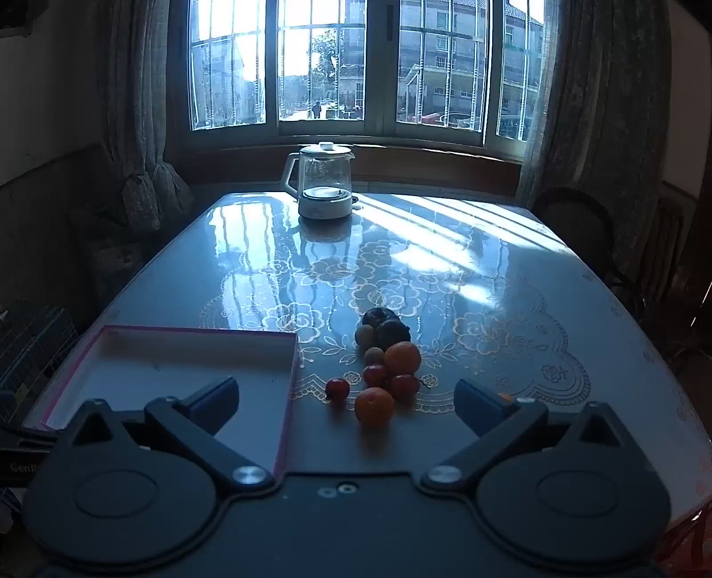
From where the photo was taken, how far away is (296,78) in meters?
1.154

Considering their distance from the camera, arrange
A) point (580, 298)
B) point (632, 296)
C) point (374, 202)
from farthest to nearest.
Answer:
point (632, 296) → point (374, 202) → point (580, 298)

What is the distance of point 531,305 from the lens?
487mm

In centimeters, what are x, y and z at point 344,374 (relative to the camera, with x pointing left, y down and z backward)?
(0.7, 8.1, -37.4)

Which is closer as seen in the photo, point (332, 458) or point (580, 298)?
point (332, 458)

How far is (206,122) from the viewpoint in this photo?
48.43 inches

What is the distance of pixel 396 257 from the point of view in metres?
0.610

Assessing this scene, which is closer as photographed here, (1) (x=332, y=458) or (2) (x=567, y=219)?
(1) (x=332, y=458)

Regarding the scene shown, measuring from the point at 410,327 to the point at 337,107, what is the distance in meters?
1.181

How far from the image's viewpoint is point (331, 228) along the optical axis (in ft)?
2.343

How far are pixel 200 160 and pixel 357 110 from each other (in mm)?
712

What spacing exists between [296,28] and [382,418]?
1496 millimetres

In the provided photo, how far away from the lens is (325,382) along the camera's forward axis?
0.364 m

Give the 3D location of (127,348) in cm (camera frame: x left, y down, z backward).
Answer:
(31.0, 6.1, -38.0)

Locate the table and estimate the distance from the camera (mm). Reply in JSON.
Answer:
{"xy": [511, 311], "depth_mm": 475}

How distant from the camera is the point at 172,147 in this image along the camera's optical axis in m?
1.225

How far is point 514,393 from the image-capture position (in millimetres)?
343

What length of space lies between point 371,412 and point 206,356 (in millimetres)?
218
